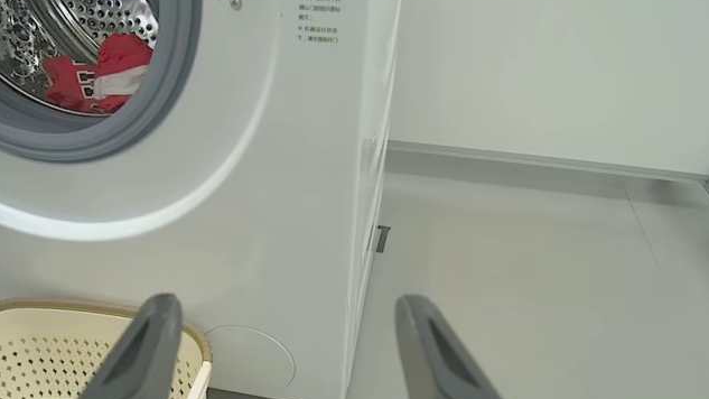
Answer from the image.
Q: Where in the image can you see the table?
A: No table visible.
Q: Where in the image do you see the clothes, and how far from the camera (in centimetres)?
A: (101,73), 49.2 centimeters
